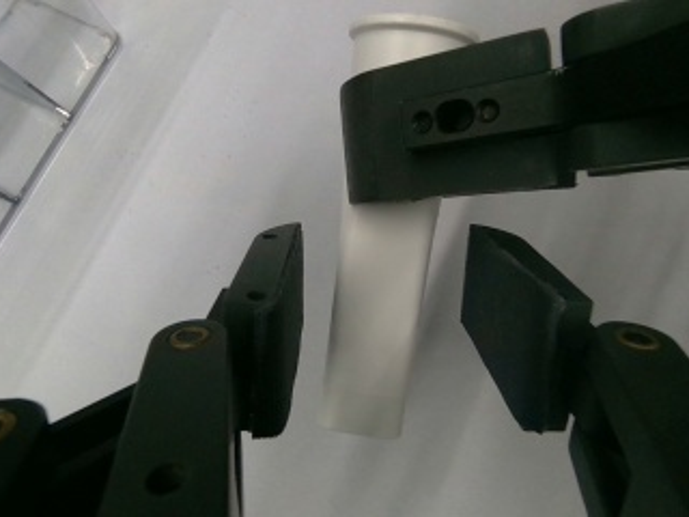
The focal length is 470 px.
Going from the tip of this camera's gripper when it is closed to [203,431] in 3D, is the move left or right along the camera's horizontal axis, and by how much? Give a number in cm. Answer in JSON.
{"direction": "left", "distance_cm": 2.8}

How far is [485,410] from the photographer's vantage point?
165 mm

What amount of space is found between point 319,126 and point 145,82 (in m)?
0.079

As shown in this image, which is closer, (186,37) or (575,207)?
(575,207)

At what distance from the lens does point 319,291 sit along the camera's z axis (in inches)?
6.99

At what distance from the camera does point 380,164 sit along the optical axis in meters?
0.085

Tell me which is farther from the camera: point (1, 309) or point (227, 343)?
point (1, 309)

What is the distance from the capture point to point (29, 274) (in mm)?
189

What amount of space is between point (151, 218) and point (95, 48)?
84mm

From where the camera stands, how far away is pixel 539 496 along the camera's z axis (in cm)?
15.8

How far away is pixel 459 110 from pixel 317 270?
0.110m

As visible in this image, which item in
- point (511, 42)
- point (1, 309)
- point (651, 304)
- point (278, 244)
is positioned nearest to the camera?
point (511, 42)

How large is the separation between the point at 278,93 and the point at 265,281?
133mm

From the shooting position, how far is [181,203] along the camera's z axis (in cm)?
18.9

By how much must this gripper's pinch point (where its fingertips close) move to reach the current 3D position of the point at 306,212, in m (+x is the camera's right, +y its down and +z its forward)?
(-0.027, -0.020, 0.072)

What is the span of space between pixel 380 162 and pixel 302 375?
10.9cm

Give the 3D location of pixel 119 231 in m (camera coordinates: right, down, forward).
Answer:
(-0.090, -0.011, 0.189)

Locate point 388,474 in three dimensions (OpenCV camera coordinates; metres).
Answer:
(0.016, 0.076, 0.164)

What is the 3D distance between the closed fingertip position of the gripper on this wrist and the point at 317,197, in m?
0.081

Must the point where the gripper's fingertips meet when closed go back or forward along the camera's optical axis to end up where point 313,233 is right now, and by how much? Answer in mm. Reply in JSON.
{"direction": "forward", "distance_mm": 71}

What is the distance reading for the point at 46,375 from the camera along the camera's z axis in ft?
0.595

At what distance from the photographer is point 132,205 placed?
19.1 cm

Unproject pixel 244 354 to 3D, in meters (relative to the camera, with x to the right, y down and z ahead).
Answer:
(-0.016, 0.016, 0.077)

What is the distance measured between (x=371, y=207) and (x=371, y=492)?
4.47 inches

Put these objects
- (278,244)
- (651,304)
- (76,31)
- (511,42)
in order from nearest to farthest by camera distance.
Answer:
1. (511,42)
2. (278,244)
3. (651,304)
4. (76,31)

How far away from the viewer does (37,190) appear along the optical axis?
19.6 cm
